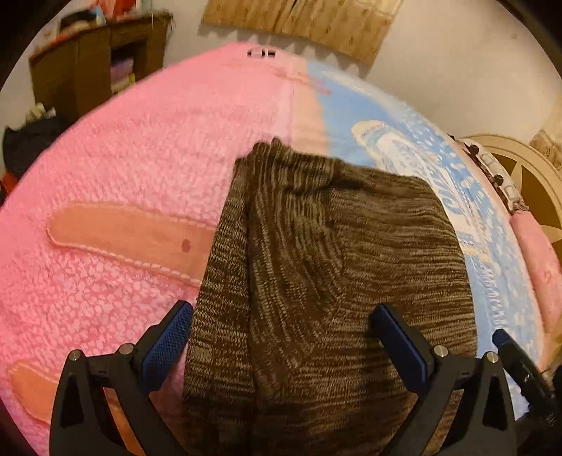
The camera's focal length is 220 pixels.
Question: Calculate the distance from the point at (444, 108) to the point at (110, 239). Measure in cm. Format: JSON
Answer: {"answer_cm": 239.7}

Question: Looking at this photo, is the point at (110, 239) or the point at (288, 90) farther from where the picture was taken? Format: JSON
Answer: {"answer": "point at (288, 90)"}

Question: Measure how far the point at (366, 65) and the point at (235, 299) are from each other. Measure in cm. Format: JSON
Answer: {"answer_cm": 201.9}

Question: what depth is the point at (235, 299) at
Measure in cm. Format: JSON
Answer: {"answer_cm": 9.5}

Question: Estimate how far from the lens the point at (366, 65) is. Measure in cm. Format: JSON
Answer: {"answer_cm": 125.7}

